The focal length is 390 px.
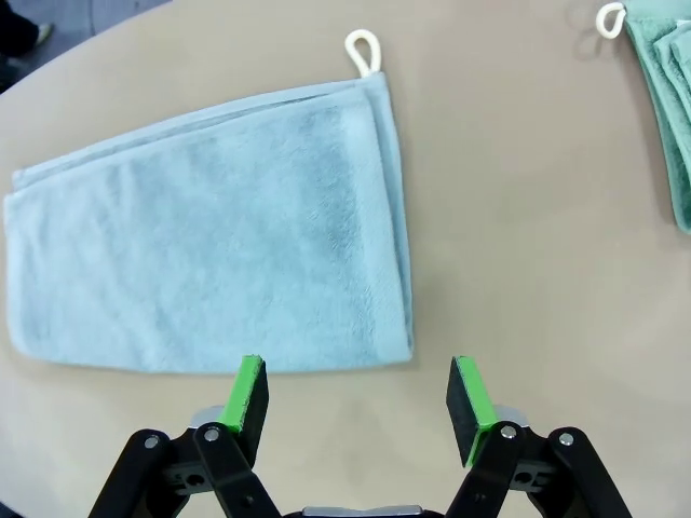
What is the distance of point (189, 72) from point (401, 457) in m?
0.310

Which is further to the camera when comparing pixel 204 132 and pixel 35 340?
pixel 35 340

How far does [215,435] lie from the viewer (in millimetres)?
95

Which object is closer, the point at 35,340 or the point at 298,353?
the point at 298,353

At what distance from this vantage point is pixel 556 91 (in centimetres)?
20.0

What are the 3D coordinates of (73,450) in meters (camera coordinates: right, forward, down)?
(-0.302, 0.322, 0.202)

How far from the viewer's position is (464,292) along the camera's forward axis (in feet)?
0.759

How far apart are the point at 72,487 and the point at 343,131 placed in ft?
1.644

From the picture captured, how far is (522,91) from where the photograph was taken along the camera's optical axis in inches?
8.05

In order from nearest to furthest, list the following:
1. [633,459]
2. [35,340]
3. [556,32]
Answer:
[556,32]
[633,459]
[35,340]

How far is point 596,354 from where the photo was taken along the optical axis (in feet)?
0.737

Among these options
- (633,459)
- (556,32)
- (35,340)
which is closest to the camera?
(556,32)

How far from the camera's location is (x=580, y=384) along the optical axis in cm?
23.0

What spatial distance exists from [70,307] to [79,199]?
95 millimetres

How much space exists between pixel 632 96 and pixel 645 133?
26 mm

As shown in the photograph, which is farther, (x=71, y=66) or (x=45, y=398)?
(x=45, y=398)

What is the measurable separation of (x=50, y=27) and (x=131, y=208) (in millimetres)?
1829

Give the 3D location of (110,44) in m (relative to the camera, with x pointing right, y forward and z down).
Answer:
(-0.190, 0.237, -0.179)

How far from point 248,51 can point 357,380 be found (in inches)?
9.04

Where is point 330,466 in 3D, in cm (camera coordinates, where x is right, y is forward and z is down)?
(-1.3, 26.9, 15.0)

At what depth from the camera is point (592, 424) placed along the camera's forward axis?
9.19 inches

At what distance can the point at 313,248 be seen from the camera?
237 millimetres

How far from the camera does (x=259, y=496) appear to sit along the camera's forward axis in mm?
75
